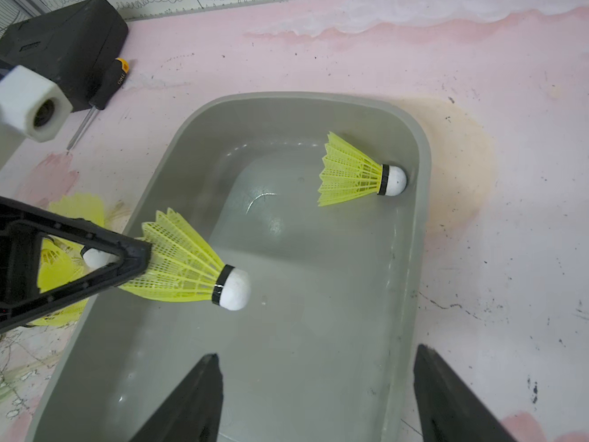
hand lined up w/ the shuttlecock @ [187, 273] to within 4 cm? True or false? false
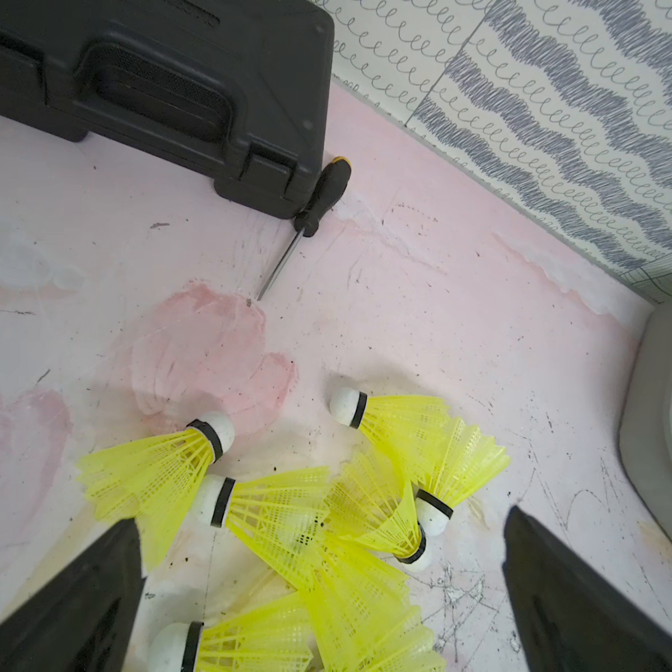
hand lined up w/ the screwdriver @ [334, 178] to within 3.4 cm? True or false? false
